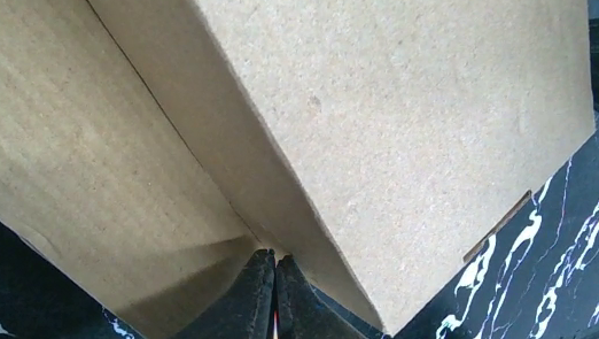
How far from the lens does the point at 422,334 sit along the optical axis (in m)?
0.25

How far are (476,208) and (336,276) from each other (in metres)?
0.04

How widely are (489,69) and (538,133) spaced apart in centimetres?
3.3

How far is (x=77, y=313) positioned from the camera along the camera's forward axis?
0.13 m

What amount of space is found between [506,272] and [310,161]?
0.727 feet

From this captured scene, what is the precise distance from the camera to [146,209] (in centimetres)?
11.7

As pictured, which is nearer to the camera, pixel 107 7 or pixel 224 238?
pixel 107 7

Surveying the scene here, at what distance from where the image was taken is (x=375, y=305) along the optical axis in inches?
4.81

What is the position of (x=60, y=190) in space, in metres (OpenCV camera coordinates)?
(-0.051, 0.004, 0.104)

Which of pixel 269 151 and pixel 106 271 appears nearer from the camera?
pixel 269 151

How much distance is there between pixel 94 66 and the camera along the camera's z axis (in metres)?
0.10

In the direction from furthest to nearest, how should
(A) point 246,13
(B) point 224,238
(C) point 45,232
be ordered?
1. (B) point 224,238
2. (C) point 45,232
3. (A) point 246,13

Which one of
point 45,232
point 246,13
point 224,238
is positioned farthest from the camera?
point 224,238

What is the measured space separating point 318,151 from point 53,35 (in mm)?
57

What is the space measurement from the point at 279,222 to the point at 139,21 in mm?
54

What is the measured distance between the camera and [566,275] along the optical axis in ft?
1.07

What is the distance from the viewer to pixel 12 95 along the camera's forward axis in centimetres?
9.5

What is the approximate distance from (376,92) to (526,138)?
5.8cm

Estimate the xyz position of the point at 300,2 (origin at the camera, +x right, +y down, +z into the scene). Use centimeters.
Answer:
(0.0, -2.7, 8.3)

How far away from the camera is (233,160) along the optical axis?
0.11 m

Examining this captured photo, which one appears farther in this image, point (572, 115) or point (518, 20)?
point (572, 115)

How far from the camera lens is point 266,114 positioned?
8.6 cm

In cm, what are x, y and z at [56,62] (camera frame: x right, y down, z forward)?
(-4.8, -2.1, 9.8)
